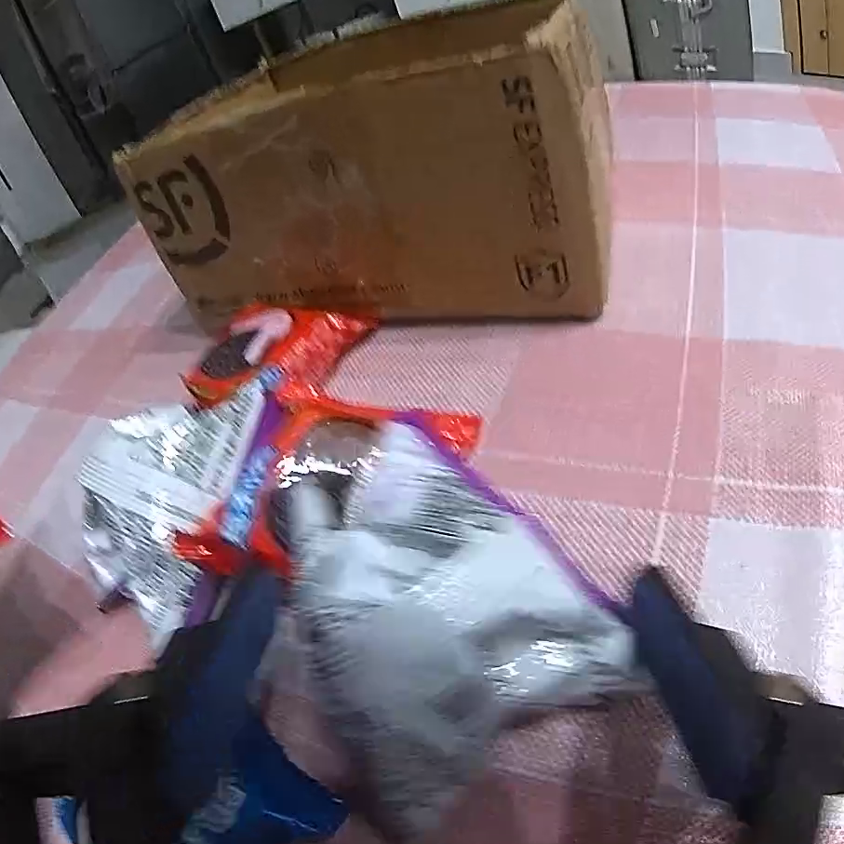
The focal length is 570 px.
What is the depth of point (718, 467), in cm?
16.8
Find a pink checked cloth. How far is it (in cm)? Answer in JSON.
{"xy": [830, 401], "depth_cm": 17.0}
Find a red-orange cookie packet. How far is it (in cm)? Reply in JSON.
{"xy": [276, 346], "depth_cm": 22.9}
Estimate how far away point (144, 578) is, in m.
0.162
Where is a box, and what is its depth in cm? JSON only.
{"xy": [411, 170], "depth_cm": 19.1}
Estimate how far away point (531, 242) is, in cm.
20.4
